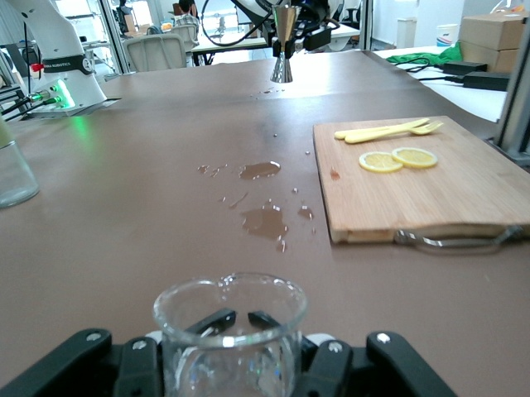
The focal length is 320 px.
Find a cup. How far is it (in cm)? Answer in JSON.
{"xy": [252, 349], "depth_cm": 9.7}
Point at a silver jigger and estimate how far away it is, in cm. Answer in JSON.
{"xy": [286, 14], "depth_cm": 53.3}
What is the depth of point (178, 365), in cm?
10.3
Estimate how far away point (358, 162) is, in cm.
44.1
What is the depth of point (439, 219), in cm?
31.5
